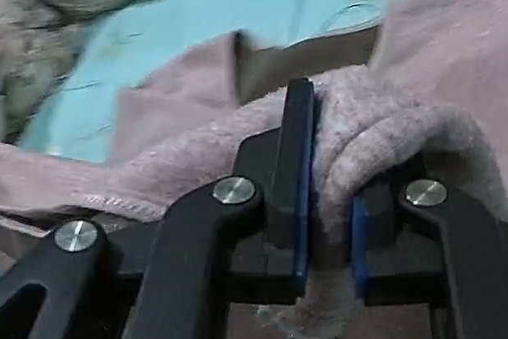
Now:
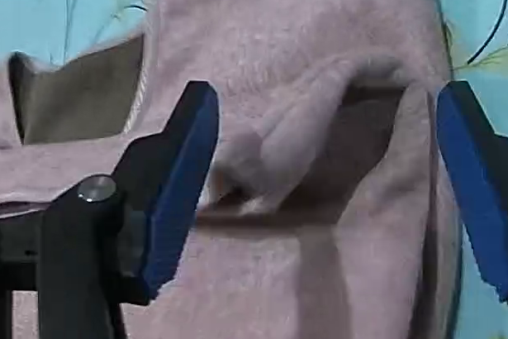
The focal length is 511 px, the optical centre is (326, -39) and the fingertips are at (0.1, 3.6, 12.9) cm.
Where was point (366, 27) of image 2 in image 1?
out of view
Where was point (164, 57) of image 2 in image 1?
[396, 45]
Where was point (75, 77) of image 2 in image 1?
[303, 53]
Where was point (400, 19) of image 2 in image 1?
out of view
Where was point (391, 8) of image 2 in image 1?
out of view
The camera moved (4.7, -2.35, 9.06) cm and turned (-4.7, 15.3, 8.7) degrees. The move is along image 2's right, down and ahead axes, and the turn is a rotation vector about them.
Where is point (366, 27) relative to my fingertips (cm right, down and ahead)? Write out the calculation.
Same point in image 1: out of view, so can't triangulate
Depth by eye ≈ 18.0 cm
Right of the camera = (x − centre x) × depth / focal length = (366 − 326) × 18.0 / 511 = 1.4 cm
Down from the camera = (y − centre y) × depth / focal length = (27 − (-39)) × 18.0 / 511 = 2.3 cm
Offset = (right, down, depth) − fingertips = (1.4, 2.3, 18.0) − (0.1, 3.6, 12.9) = (1.3, -1.3, 5.1) cm
Would the fingertips close on that exact spot? no
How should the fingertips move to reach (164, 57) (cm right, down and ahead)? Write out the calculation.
Same point in image 1: (396, 45)
Lens distortion: too large to triangulate
Depth by eye ≈ 25.9 cm
Right of the camera ≈ -8.6 cm
Down from the camera ≈ 5.1 cm
Offset = (right, down, depth) − fingertips = (-8.6, 5.1, 25.9) − (0.1, 3.6, 12.9) = (-8.7, 1.5, 13.0) cm
Would the fingertips close on that exact spot? no
